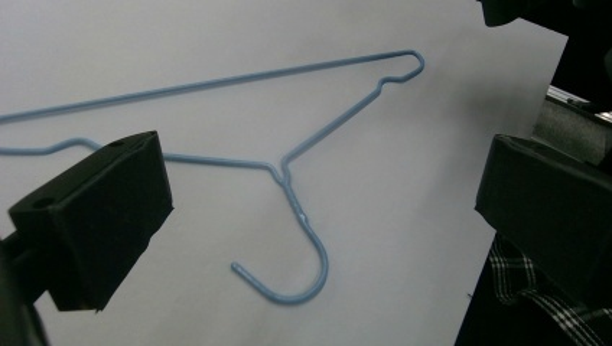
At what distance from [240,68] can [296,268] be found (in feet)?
0.647

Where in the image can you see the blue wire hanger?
(293,196)

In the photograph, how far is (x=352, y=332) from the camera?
18.4 cm

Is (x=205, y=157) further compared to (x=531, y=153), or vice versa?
(x=205, y=157)

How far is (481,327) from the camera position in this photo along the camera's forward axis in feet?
0.709

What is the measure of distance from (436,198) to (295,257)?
0.400 ft

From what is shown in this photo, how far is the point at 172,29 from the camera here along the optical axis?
0.318 meters

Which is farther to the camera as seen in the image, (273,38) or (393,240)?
(273,38)

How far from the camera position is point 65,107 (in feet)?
0.810

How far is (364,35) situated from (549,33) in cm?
26.1

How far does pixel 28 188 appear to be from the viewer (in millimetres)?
207

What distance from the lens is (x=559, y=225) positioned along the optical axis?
0.066 meters

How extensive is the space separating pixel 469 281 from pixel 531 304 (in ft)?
0.181

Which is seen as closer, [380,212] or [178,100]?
[380,212]

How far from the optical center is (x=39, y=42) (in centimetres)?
28.5

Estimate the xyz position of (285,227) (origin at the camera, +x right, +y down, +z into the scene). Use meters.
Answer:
(-0.015, 0.037, 0.215)

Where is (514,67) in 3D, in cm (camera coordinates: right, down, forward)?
(24.1, -12.3, 36.0)

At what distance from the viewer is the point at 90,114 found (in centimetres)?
24.6
